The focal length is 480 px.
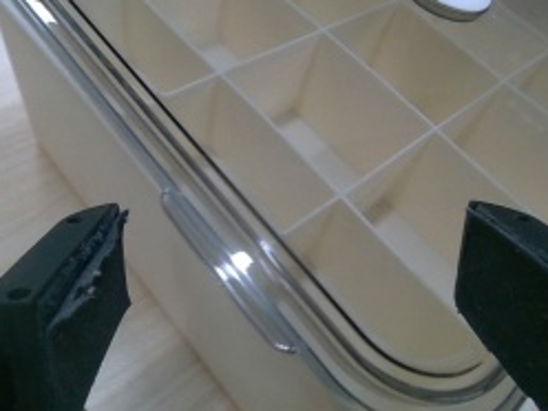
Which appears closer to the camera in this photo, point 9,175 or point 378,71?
point 9,175

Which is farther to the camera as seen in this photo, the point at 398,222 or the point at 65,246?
the point at 398,222

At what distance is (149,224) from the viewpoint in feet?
0.441

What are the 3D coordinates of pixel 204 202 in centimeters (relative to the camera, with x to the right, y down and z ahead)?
(-1.5, -0.1, 10.0)

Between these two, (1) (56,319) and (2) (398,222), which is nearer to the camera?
(1) (56,319)

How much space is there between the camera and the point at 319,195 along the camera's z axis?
0.163 m

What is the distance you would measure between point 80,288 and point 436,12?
0.168 m

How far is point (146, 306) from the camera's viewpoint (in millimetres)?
170

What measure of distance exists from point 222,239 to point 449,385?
0.053 m

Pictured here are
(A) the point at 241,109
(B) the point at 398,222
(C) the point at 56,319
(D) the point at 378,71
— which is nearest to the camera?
(C) the point at 56,319

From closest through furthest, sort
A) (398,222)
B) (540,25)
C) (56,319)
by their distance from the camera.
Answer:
1. (56,319)
2. (398,222)
3. (540,25)

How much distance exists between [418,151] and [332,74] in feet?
0.168

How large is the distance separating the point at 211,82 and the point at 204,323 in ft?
0.280

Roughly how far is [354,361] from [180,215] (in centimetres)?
4.6

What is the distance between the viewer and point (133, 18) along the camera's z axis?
0.637 feet

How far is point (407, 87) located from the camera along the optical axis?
0.827 ft

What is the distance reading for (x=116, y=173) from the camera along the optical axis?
0.441 ft

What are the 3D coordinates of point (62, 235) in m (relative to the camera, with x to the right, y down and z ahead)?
(-0.036, 0.005, 0.080)

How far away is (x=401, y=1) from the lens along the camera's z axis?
0.771ft

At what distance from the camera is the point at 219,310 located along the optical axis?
12.7 centimetres

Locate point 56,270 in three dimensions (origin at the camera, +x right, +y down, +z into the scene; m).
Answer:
(-0.032, 0.010, 0.069)

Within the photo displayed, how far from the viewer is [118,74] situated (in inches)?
4.47

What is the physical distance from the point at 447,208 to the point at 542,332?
0.424ft
